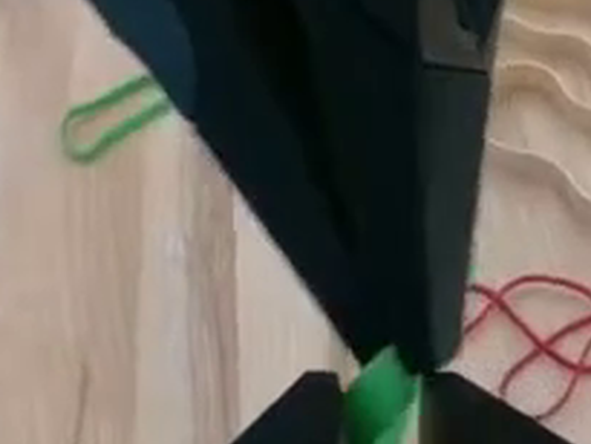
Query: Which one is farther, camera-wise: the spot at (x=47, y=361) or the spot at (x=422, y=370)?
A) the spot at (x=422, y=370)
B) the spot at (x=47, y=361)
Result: B) the spot at (x=47, y=361)
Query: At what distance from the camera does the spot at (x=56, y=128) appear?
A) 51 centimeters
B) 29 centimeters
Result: A) 51 centimeters
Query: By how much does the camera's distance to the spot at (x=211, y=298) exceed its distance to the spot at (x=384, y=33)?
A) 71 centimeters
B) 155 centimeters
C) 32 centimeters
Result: C) 32 centimeters
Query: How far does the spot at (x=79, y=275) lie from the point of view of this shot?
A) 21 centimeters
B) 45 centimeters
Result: B) 45 centimeters
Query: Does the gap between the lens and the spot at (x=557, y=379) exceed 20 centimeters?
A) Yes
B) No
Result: A) Yes
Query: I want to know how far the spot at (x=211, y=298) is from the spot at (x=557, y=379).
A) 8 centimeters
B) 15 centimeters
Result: B) 15 centimeters
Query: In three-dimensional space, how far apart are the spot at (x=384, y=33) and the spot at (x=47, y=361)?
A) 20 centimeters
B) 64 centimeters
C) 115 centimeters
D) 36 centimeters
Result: D) 36 centimeters
